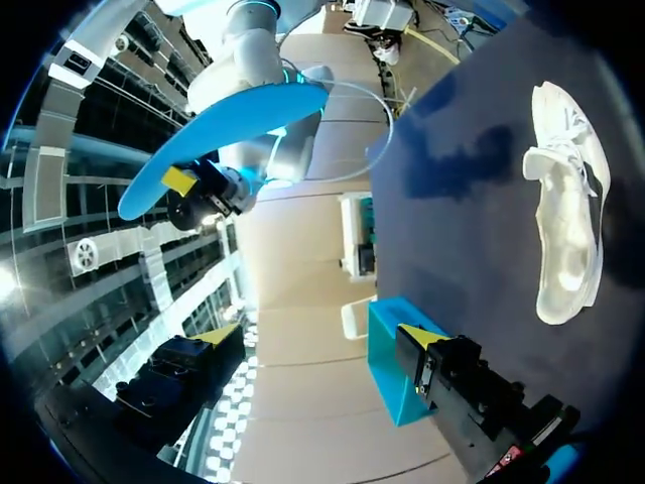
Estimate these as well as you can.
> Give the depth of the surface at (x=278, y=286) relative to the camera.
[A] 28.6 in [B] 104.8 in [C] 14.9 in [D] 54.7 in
B
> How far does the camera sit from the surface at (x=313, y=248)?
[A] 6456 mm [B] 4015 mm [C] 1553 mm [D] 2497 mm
D
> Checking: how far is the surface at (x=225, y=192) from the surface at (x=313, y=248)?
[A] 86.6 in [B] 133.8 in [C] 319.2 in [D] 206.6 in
A
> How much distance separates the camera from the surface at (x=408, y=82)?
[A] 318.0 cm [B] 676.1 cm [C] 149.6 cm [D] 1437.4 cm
C
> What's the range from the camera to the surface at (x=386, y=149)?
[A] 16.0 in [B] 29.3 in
B
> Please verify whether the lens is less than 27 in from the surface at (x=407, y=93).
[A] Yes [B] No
B
